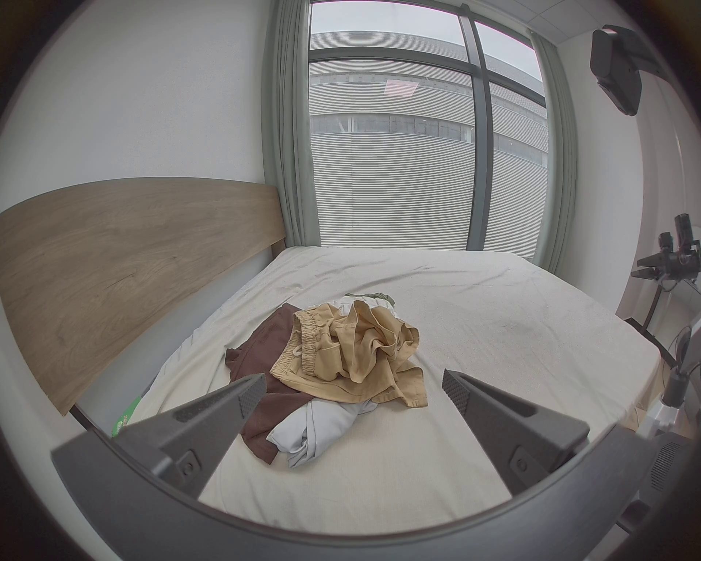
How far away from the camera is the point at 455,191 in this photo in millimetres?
1362

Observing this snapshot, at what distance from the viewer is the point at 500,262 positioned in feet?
3.588

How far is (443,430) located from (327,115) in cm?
180.9

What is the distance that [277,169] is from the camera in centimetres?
117.2

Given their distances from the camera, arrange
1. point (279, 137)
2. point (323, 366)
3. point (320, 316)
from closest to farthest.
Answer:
point (323, 366)
point (320, 316)
point (279, 137)

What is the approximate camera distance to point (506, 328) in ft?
1.620

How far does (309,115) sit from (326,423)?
161.5cm

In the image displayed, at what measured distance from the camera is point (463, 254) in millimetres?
1272

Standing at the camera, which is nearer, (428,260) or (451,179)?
(428,260)

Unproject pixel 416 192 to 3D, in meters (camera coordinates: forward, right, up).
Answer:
(1.377, 0.531, 0.705)

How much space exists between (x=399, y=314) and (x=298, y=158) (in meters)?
1.193

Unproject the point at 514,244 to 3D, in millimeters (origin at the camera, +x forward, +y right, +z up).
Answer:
(1391, 1528, 336)

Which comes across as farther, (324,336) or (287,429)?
(324,336)

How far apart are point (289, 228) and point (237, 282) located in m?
0.679

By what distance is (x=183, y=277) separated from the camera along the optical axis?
0.485m

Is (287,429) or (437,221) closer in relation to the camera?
(287,429)

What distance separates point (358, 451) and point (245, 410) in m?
0.287

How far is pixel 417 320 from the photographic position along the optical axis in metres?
0.575

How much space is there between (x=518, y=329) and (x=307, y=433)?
66.8 centimetres

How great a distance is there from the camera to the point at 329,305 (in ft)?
1.449

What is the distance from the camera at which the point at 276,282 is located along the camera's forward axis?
0.815 meters

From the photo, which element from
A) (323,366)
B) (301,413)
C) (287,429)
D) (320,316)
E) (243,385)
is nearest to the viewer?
(243,385)

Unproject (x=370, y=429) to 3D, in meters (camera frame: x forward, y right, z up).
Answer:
(0.279, 0.035, -0.263)
